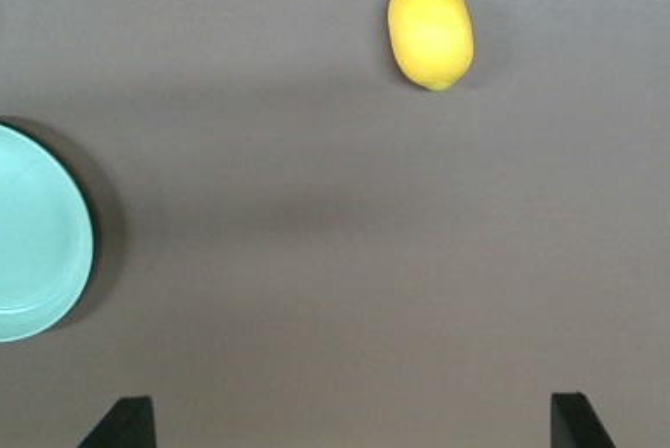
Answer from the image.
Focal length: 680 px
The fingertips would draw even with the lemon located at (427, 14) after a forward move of 33.3 centimetres.
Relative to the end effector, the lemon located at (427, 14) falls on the right.
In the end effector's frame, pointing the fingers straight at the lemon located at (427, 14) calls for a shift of 3.4 centimetres right and 12.4 centimetres up.
